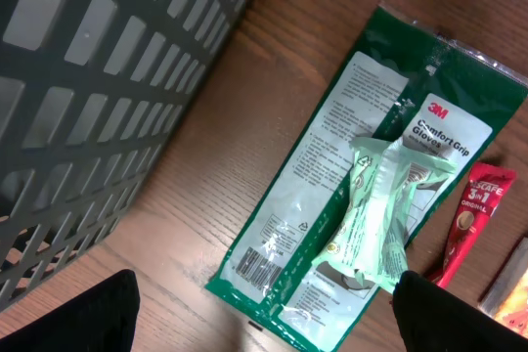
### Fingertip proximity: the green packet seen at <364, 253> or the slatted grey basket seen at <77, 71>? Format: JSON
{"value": "slatted grey basket"}

